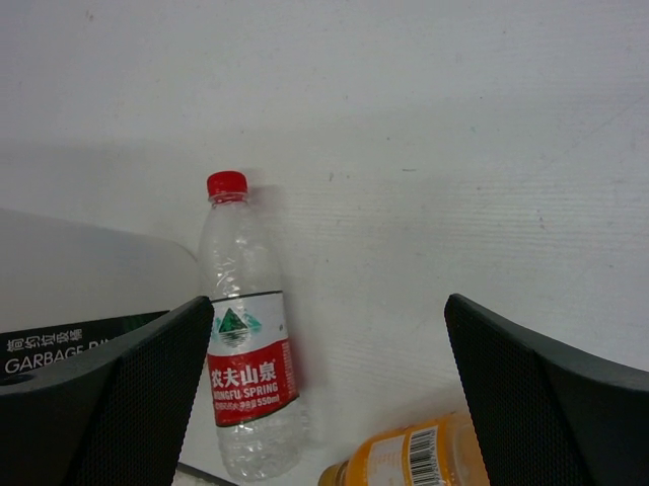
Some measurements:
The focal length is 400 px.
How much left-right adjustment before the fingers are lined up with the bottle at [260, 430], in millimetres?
Left 48 millimetres.

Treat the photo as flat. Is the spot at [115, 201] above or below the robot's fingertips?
Above.

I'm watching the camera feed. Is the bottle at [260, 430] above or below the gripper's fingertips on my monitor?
Below.

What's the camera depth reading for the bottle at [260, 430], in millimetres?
272 millimetres.

